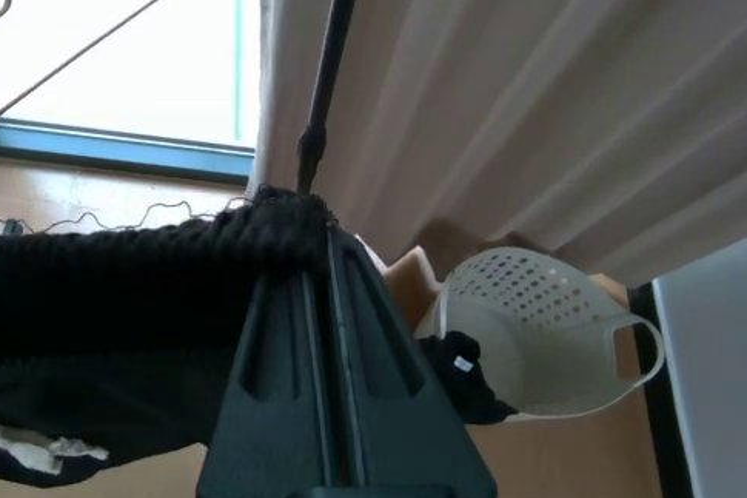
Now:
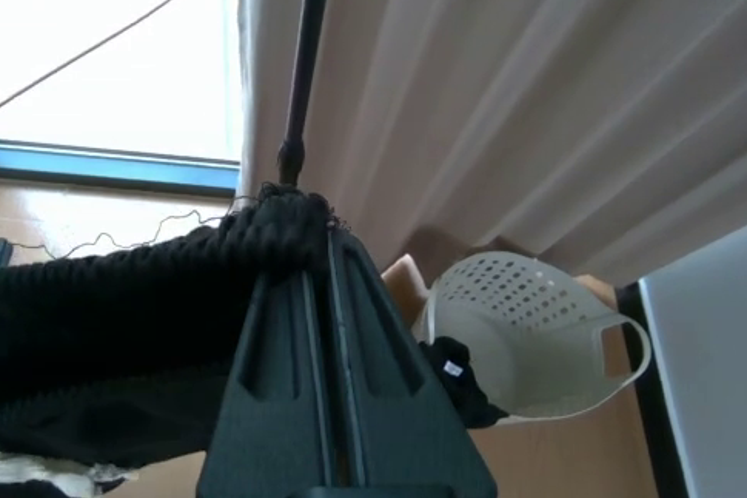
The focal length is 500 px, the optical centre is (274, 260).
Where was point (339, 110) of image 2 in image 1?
[359, 98]
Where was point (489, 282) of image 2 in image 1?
[501, 278]
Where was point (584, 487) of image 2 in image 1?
[588, 487]
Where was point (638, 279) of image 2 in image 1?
[651, 280]
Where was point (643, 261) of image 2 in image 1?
[655, 263]
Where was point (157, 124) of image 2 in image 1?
[171, 108]
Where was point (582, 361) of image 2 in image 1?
[593, 361]
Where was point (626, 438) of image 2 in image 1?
[632, 439]
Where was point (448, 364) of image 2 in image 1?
[459, 359]
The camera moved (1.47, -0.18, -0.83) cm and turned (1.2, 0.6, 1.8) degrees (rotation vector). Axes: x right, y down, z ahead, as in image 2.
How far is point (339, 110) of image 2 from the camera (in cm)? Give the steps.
In image 1: (359, 98)
Lens distortion: small
Without the rotation = (359, 98) rotated by (-1.2, -0.6, -1.8) degrees = (348, 107)
Shift in x = 348 − 339 = 9 px, too small to triangulate
Depth by eye ≈ 79.8 cm
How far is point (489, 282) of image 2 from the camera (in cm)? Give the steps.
In image 1: (501, 278)
Lens distortion: small
Without the rotation = (501, 278) rotated by (-1.2, -0.6, -1.8) degrees = (496, 281)
Shift in x = 496 − 489 = 7 px, too small to triangulate
Depth by eye ≈ 115.7 cm
